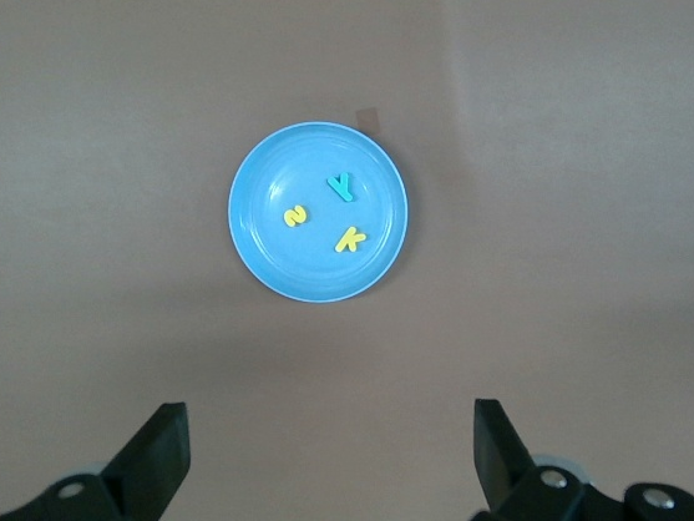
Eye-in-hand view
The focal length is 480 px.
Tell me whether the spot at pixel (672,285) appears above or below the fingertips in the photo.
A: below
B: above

B

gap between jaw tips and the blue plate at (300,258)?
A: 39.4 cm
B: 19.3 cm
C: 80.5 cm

A

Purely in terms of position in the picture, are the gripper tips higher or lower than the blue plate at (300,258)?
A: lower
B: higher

A

